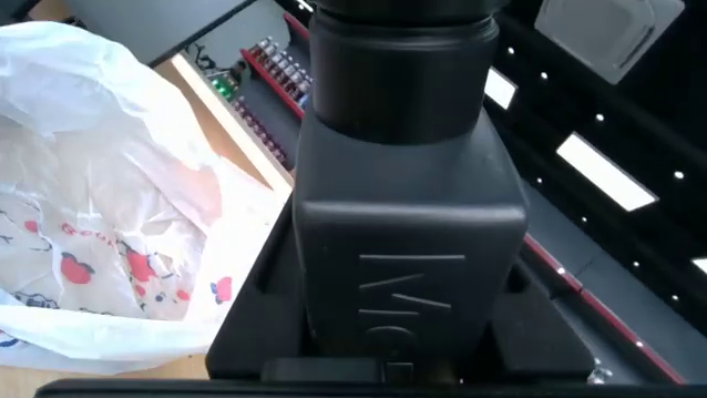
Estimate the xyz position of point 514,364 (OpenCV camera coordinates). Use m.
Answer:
(0.029, 0.030, 0.065)

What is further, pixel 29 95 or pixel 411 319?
pixel 29 95

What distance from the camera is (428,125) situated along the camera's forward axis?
0.204 ft

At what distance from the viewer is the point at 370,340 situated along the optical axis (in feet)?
0.240

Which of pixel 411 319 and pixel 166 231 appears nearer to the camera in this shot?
pixel 411 319

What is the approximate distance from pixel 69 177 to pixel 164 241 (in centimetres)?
12.1

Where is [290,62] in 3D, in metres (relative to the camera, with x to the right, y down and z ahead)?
(-0.389, -0.849, 2.258)

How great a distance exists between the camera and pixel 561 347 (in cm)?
6.8

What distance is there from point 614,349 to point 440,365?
238.3cm

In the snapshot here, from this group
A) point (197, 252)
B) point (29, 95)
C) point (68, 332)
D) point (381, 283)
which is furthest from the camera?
point (197, 252)

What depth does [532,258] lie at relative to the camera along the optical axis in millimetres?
2064

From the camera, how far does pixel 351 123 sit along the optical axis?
0.064 metres

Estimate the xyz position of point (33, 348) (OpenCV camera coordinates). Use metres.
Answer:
(-0.193, 0.090, 0.218)

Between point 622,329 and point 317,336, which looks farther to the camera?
point 622,329

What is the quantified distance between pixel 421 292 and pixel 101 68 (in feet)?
1.346

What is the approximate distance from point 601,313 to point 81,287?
2.211m

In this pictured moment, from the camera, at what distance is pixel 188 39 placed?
0.559 meters

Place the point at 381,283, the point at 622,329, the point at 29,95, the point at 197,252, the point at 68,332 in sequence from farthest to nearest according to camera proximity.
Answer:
the point at 622,329, the point at 197,252, the point at 29,95, the point at 68,332, the point at 381,283

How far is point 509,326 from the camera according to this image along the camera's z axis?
0.237ft

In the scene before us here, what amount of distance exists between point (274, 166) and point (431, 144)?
420 millimetres

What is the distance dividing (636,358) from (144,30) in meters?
2.409

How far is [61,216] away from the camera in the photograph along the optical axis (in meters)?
0.349

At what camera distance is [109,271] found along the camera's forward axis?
1.110 feet
